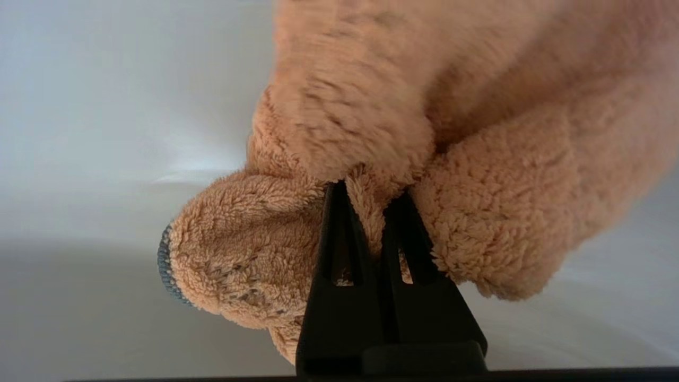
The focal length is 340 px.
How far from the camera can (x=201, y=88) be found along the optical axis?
0.123 meters

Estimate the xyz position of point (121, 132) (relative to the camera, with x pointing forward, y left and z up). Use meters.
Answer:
(0.139, 0.090, 0.025)

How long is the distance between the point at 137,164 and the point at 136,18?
61 mm

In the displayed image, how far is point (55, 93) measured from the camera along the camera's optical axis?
0.133 m

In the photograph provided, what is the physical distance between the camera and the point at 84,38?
4.70 inches

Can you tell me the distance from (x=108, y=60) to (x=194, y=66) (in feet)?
0.110

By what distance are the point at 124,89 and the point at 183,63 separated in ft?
0.095

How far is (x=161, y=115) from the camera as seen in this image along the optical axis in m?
0.132

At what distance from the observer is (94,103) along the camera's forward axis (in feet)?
0.437

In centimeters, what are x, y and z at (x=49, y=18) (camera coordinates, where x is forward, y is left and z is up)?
(11.7, 10.1, 6.0)

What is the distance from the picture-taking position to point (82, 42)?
4.73 inches

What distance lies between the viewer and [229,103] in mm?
125

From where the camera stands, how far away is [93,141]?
0.144 m

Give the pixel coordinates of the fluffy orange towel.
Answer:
(372, 106)

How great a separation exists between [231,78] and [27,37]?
76 mm
